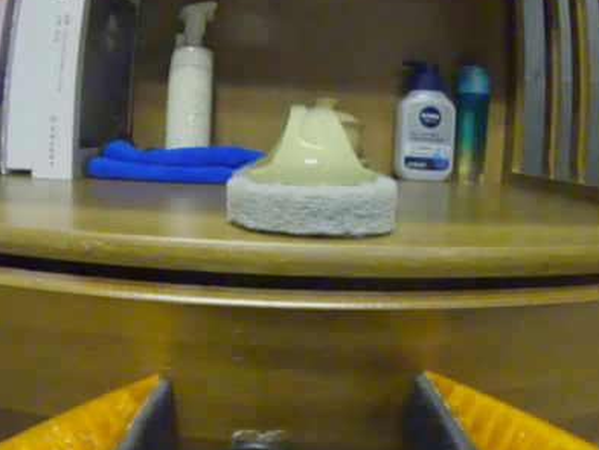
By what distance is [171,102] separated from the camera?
45.8 cm

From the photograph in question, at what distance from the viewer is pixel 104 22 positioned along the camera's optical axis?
1.213 feet

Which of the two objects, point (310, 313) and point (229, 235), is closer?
point (310, 313)

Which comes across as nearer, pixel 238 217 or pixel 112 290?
pixel 112 290

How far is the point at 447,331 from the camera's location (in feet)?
0.480

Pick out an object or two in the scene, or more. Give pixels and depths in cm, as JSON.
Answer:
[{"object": "countertop", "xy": [98, 226], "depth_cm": 18.2}, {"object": "folded blue cloth", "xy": [168, 162], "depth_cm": 37.2}, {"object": "white pump bottle", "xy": [188, 78], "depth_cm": 45.1}, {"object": "dome handle", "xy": [311, 182], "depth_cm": 19.2}, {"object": "dark blue cap", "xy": [424, 77], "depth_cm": 47.9}]

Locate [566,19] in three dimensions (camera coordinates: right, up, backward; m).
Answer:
(0.259, 0.221, -0.380)

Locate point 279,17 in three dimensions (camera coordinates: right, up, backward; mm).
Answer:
(-21, 257, -488)

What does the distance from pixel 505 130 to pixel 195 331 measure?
19.26 inches

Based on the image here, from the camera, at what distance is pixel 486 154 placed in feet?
1.722

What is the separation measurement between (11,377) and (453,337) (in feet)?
0.490

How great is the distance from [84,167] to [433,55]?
1.271ft

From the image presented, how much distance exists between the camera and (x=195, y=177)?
0.363 m

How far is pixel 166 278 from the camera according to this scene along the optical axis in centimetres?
17.0

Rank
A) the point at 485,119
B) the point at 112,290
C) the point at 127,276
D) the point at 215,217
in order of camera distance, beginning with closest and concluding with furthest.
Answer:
the point at 112,290 → the point at 127,276 → the point at 215,217 → the point at 485,119

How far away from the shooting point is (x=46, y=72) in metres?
0.330

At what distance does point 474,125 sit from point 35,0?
454 mm

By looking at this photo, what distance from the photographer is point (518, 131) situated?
0.496 meters
